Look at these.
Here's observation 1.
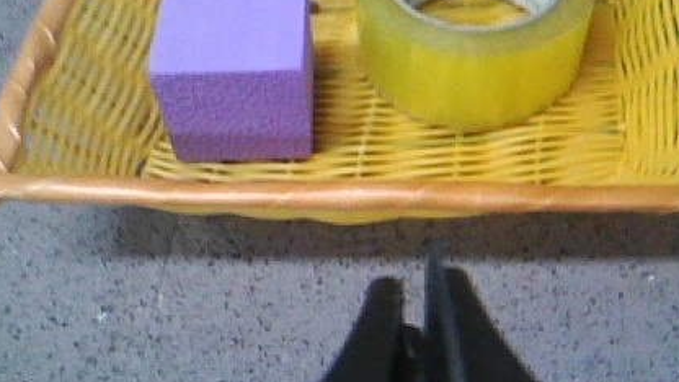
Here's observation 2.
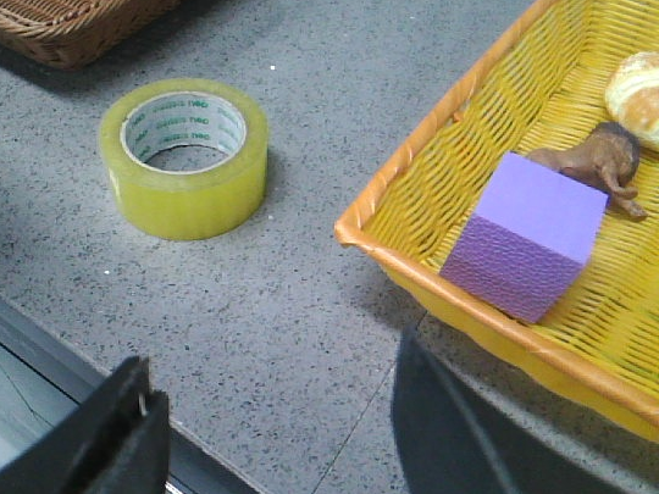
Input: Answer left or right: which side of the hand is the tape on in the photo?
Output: left
